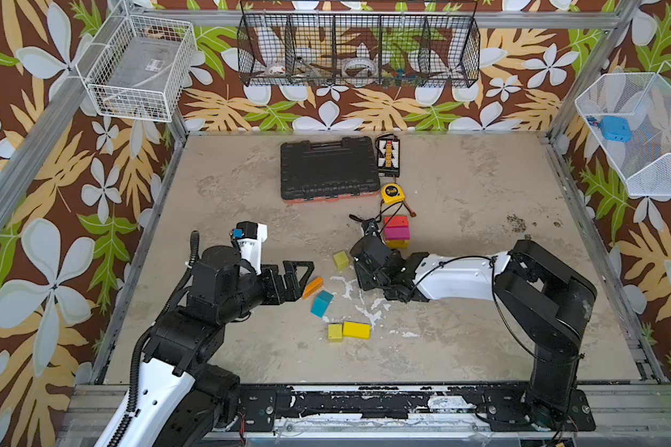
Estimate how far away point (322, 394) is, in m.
0.783
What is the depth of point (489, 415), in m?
0.749
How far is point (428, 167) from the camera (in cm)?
114.2
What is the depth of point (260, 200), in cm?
107.6
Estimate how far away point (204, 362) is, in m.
0.526
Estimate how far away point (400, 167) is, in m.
1.132
